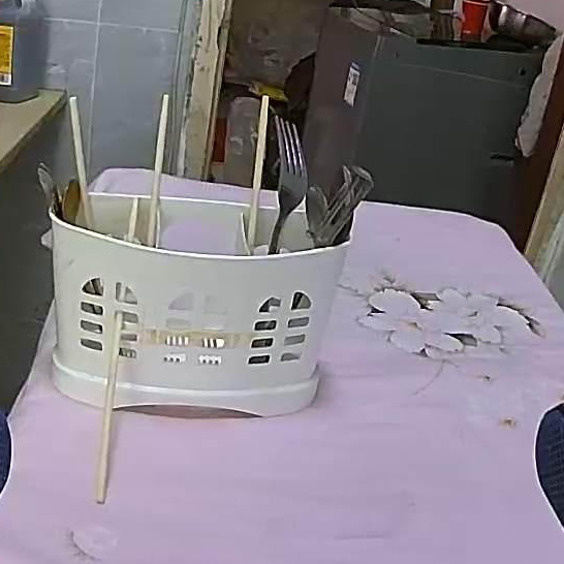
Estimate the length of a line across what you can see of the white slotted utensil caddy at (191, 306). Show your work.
Actual size ≈ 17.7 cm
Edge pixels: (55, 293), (329, 321)
Size in the image = √((329 − 55)² + (321 − 293)²) = 275 px
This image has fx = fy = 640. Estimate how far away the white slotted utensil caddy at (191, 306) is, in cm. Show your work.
Depth = focal length × actual size / size in the image = 640 × 17.7 / 275 = 41.2 cm
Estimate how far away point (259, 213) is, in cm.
42.8
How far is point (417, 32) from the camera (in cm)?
144.4
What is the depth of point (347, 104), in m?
1.538
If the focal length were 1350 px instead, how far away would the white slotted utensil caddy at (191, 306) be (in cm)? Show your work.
Depth = focal length × actual size / size in the image = 1350 × 17.7 / 275 = 86.9 cm
